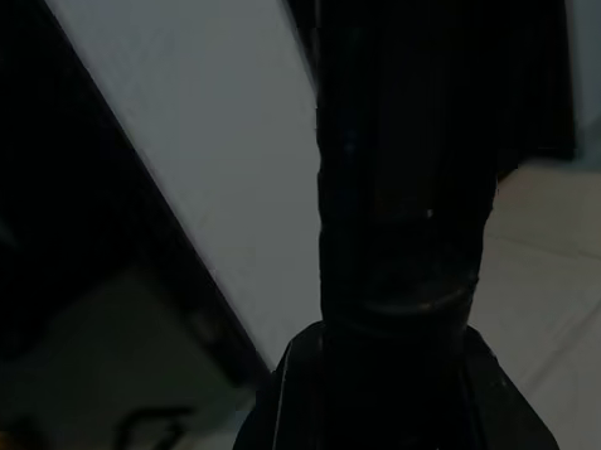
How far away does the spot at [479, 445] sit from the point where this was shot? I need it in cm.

6.5

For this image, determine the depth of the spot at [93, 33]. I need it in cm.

80.1

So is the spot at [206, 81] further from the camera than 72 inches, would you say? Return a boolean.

false

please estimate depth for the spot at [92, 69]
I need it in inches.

32.0

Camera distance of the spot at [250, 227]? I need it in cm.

98.1

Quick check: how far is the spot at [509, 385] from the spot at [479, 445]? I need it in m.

0.014

